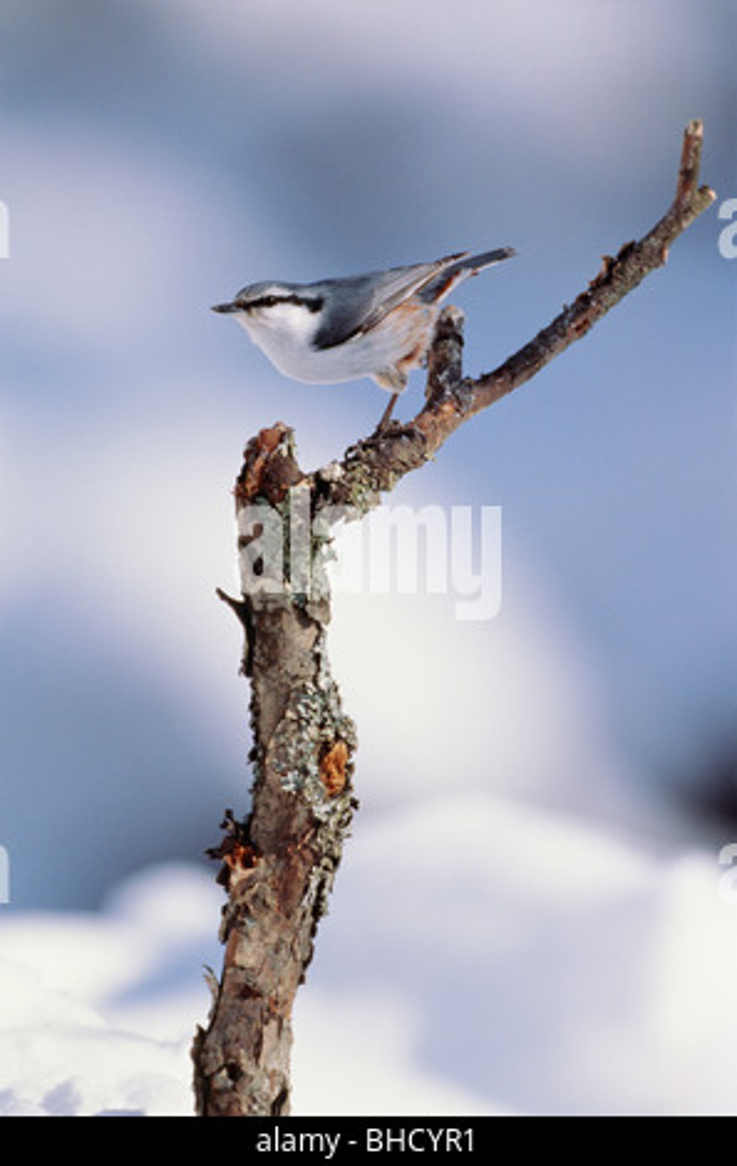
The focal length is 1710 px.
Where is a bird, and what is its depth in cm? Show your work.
Pixel: (356, 321)
Edges: (254, 341), (514, 254)
Size in the image = sqrt((514 - 254)^2 + (341 - 254)^2) = 274 px
Actual size ≈ 11.3 cm
Depth = focal length * actual size / size in the image = 1710 * 11.3 / 274 = 70.5 cm
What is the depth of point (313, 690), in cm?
64.2
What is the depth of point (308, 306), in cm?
69.6
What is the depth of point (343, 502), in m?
0.65
